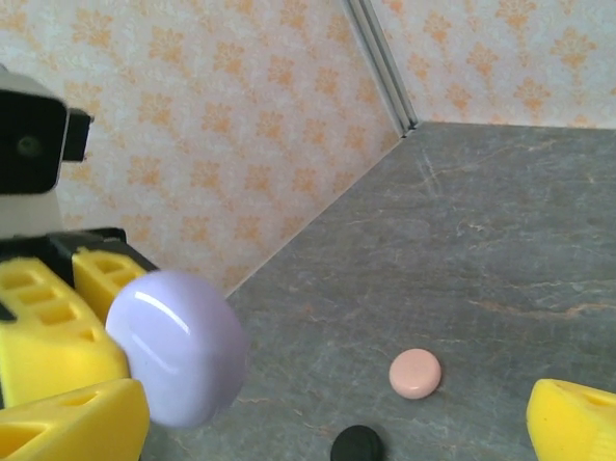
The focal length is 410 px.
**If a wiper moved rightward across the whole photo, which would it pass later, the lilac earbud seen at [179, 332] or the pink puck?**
The pink puck.

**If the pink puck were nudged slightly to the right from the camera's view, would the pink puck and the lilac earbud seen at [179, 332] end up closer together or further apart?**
Further apart.

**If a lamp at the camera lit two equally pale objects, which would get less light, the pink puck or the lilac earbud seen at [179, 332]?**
The pink puck.

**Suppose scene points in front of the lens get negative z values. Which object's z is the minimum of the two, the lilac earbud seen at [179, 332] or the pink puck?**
The pink puck.

